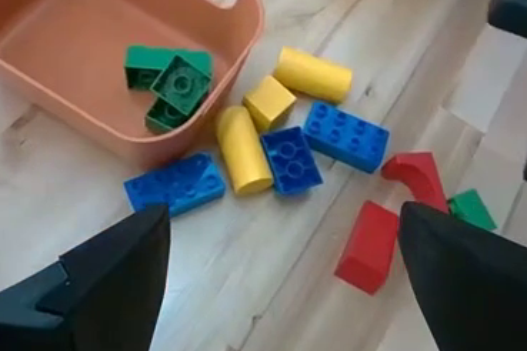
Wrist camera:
<question>Would the green brick at <149, 59> remain out of reach after the fingertips travel 6 in straight toward it?</question>
<answer>Yes</answer>
<question>Reply with right or left: which side of the small orange bin at <47, 16> is the green brick at <149, 59> on in the image?</question>
<answer>right</answer>
<question>In the photo, does the red block at <366, 258> lie right or left of the green brick at <149, 59>?</question>
<answer>right</answer>
<question>Which direction in the image, down or up, should the green block at <182, 86> be moved toward the small orange bin at <47, 16>?</question>
<answer>up</answer>
<question>Moving the green block at <182, 86> horizontally to reach the red block at <366, 258>: right or left?</question>
<answer>right</answer>
<question>Assess: does a 4 in forward motion of the gripper leave the fingertips short of the green block at <182, 86>?</question>
<answer>Yes</answer>
